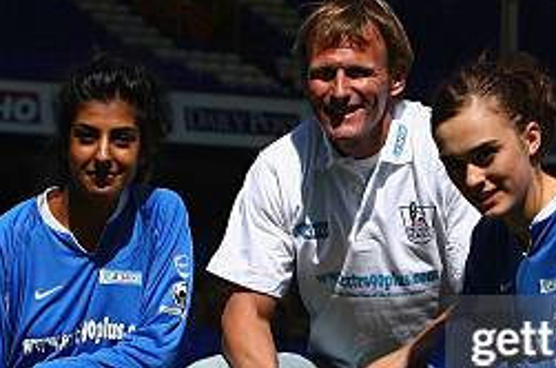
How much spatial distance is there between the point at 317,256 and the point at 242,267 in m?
0.24

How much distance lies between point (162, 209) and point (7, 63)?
2322cm

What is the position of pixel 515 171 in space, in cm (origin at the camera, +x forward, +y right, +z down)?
(530, 60, -3)

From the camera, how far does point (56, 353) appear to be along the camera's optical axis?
19.8ft

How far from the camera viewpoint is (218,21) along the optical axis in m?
32.2

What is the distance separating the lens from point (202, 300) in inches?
1180

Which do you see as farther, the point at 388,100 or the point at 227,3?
the point at 227,3

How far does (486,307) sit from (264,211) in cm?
79

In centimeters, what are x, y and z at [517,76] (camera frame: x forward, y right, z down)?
(532, 60, -27)

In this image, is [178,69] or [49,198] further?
[178,69]

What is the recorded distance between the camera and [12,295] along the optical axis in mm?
5983

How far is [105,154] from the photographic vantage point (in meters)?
5.87

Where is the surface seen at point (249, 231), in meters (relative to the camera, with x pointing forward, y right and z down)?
(6.06, -0.08, 0.14)

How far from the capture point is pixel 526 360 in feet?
17.5

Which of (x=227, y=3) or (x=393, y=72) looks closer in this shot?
(x=393, y=72)

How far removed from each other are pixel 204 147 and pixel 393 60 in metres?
23.5

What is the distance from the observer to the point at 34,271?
595 cm

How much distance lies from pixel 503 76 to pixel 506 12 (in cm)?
1963

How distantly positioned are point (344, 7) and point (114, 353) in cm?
115

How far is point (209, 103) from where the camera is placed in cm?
2897

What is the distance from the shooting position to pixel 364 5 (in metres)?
5.79
